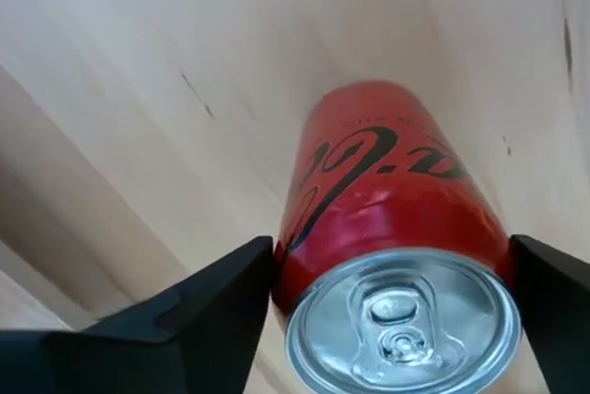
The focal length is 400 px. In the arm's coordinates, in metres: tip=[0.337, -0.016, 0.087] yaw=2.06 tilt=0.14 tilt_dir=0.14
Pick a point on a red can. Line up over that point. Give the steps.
Red can: at (385, 222)
Spot straight below the gripper: (382, 251)
Gap right in the image ≈ -0.001 m
Gap up in the image ≈ 0.021 m
Image right, in the arm's axes = (cos(yaw), sin(yaw)) = (cos(2.06), sin(2.06)) = (-0.470, 0.883)
Image up, in the arm's axes = (-sin(yaw), cos(yaw)) = (-0.883, -0.470)
Move = gap right * image right + gap up * image up = -0.001 * (-0.470, 0.883) + 0.021 * (-0.883, -0.470) = (-0.018, -0.011) m
Target = tip + move = (0.337, -0.016) + (-0.018, -0.011) = (0.319, -0.027) m
Length of the move = sqrt((-0.018)^2 + (-0.011)^2) = 0.021 m
Already lined up (within 0.02 m)? 0.021 >= 0.02, so no
